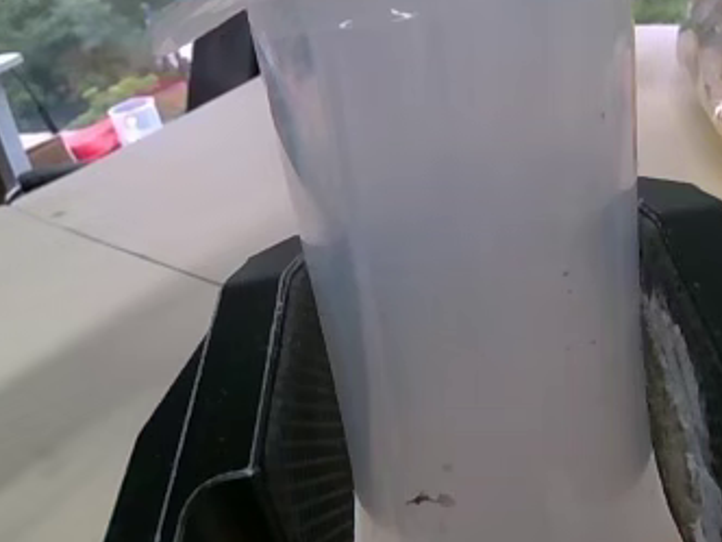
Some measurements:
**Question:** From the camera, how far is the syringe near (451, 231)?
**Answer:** 75 mm.

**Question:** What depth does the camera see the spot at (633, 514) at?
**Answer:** 87 mm.

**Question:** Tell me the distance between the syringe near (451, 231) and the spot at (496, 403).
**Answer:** 17 mm.

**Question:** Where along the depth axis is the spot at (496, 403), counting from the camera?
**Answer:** 80 mm.

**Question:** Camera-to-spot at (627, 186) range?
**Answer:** 78 mm.

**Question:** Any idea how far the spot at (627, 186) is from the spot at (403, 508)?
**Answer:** 39 mm.

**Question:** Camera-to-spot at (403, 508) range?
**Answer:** 89 mm.

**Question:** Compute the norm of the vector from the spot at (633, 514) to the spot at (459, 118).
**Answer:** 45 mm.

